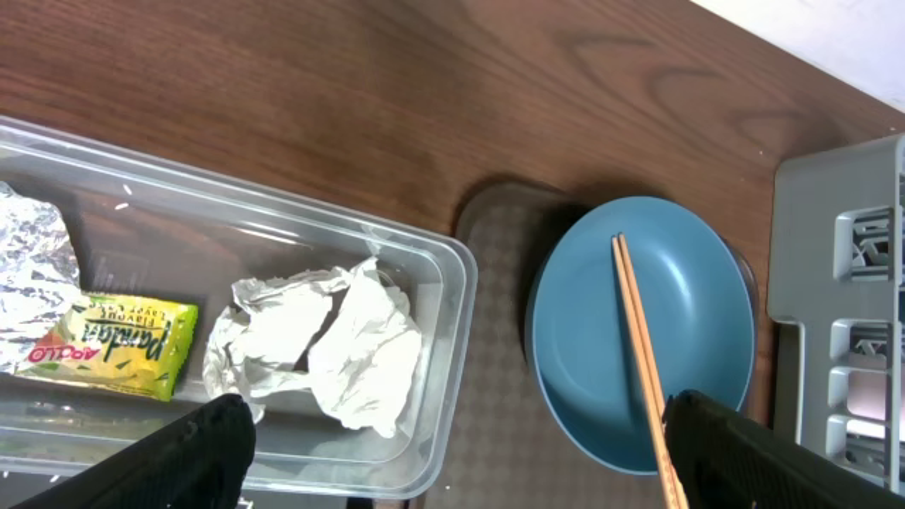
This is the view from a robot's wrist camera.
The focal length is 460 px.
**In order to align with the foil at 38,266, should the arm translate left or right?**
Left, as far as I can tell.

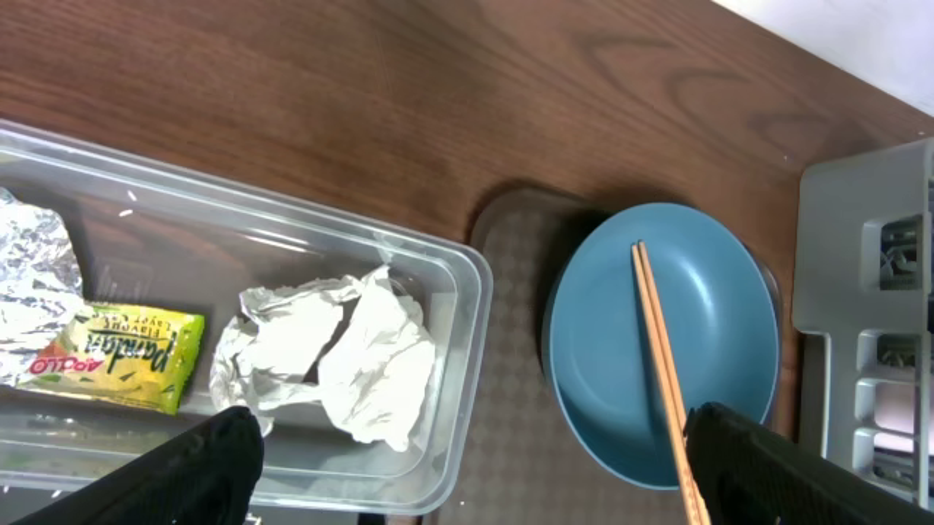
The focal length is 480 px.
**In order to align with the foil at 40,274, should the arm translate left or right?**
Left, as far as I can tell.

